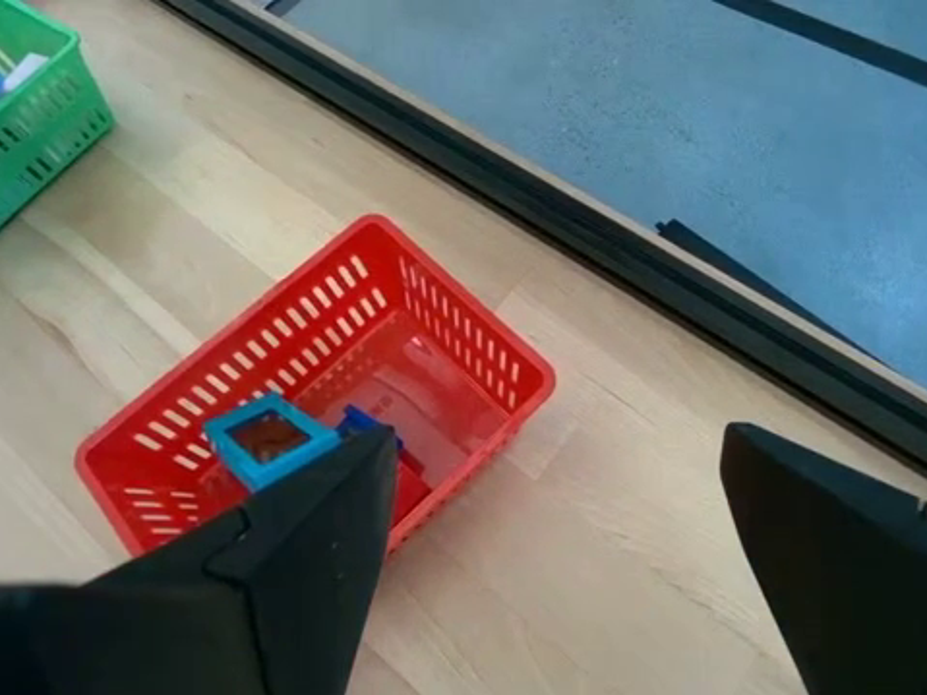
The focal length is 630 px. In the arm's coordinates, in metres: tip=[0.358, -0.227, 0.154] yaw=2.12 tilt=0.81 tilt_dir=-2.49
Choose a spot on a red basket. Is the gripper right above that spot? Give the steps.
Red basket: pixel (366, 335)
Going straight down, the gripper lands at: (576, 562)
Offset right in the image ≈ -0.096 m
Offset up in the image ≈ 0.104 m
Image right, in the arm's axes = (cos(yaw), sin(yaw)) = (cos(2.12), sin(2.12)) = (-0.522, 0.853)
Image up, in the arm's axes = (-sin(yaw), cos(yaw)) = (-0.853, -0.522)
Move = offset right * image right + offset up * image up = -0.096 * (-0.522, 0.853) + 0.104 * (-0.853, -0.522) = (-0.039, -0.136) m
Goal = tip + move = (0.358, -0.227) + (-0.039, -0.136) = (0.319, -0.363) m
Length of the move = sqrt((-0.039)^2 + (-0.136)^2) = 0.141 m
Lined up (within 0.02 m)? 0.141 >= 0.02, so no
